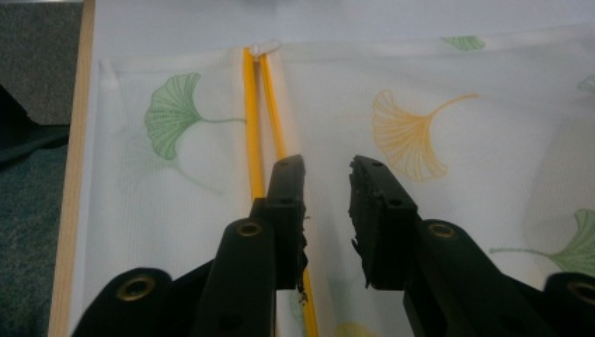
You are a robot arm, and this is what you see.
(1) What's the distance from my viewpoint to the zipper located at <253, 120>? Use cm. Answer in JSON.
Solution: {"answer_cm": 17.7}
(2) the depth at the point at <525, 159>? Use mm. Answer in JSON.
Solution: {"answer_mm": 185}
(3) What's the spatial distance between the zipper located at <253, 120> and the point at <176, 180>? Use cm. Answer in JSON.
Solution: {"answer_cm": 5.4}
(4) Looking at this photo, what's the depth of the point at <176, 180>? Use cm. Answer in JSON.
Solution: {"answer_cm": 16.6}
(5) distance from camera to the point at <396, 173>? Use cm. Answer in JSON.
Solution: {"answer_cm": 17.5}
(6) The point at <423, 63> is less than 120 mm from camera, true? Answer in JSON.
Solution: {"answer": false}
